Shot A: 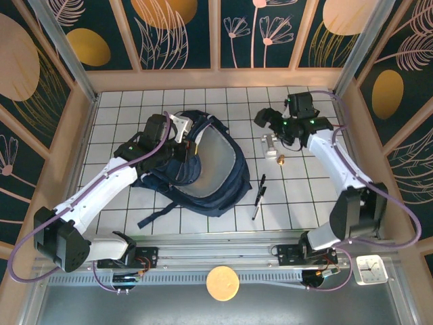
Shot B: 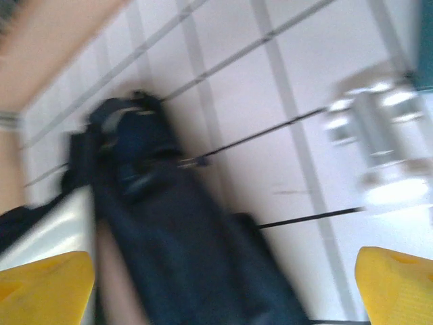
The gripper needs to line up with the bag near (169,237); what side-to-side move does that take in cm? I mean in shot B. left 4.4
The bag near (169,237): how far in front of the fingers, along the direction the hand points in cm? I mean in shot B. 11.6
